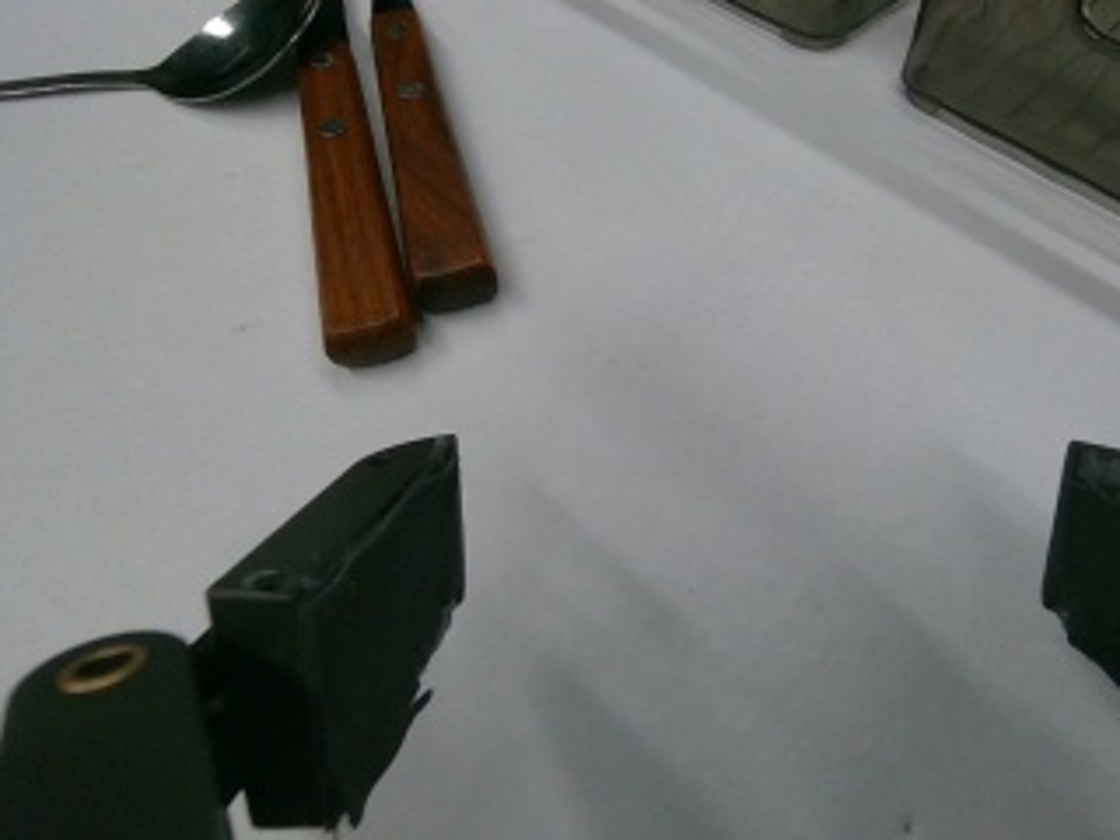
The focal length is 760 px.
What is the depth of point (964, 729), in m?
0.108
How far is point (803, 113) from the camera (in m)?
0.187
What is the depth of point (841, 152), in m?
0.179
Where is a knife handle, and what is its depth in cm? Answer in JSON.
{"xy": [453, 278], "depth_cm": 14.3}
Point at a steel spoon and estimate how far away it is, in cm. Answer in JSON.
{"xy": [243, 40], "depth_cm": 17.9}
